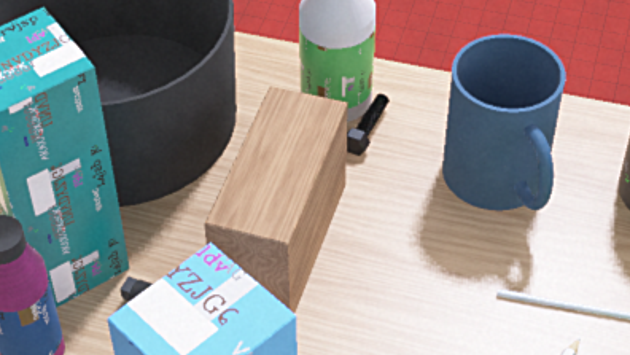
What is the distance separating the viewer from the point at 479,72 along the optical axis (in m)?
0.999

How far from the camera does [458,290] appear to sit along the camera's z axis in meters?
0.959

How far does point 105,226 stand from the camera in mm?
921

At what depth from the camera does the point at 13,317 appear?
854mm

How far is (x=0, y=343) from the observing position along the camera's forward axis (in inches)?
34.80

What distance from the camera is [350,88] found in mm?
1040

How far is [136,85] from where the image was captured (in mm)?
1091

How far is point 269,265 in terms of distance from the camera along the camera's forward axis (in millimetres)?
893

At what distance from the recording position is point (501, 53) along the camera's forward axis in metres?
0.989

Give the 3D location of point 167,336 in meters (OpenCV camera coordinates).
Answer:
(-0.076, 0.082, 0.681)
